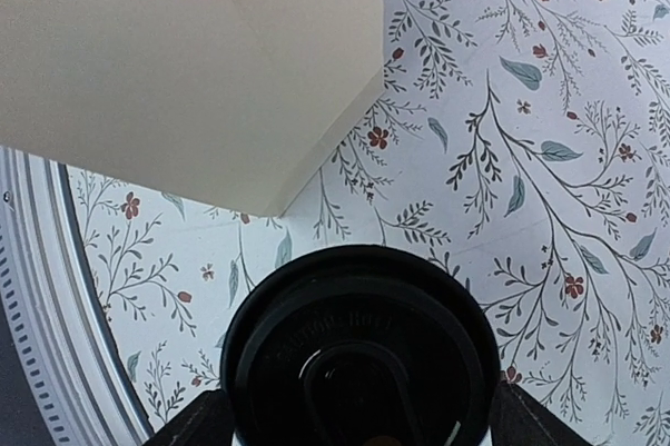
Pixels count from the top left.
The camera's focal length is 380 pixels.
### How far are the tips of the gripper jaws from the black lid @ [358, 370] in m?
0.017

